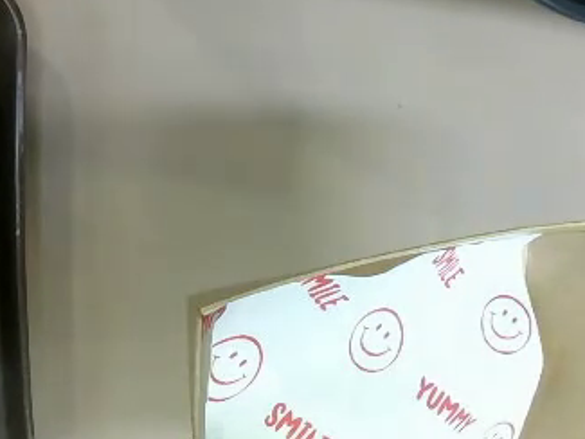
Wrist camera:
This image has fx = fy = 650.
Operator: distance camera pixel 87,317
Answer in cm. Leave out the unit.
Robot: 30.2
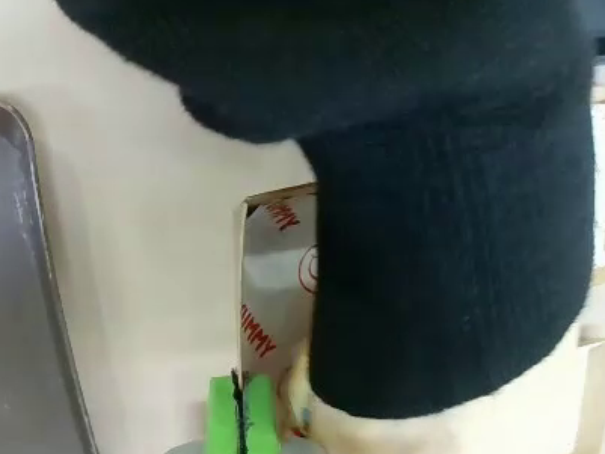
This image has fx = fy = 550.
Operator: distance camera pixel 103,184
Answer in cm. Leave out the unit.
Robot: 32.5
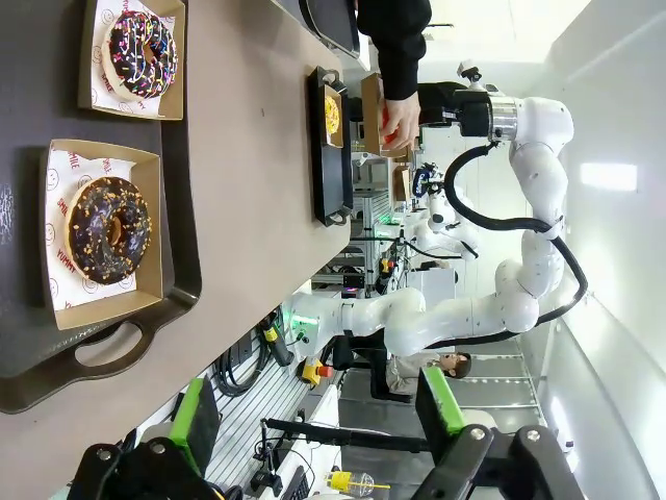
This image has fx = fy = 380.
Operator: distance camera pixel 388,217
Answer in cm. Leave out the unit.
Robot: 313.6
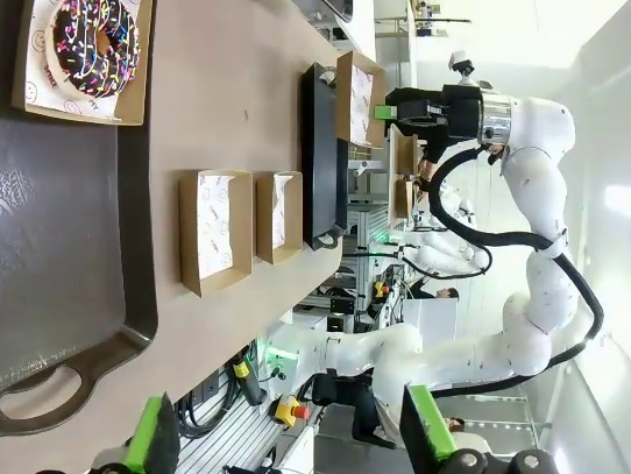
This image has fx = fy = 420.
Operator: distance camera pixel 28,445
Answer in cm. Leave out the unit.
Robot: 25.6
